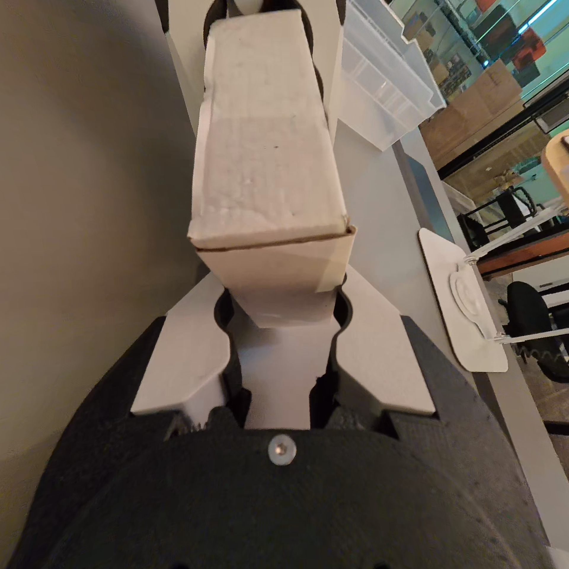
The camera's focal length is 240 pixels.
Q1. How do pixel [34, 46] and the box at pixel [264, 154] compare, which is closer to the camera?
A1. the box at pixel [264, 154]

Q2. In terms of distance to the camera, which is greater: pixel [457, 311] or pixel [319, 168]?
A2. pixel [457, 311]

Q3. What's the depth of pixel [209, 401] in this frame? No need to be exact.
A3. 0.07 m

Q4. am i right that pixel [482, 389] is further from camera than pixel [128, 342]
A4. yep

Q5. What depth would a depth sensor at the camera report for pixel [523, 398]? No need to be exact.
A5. 0.38 m

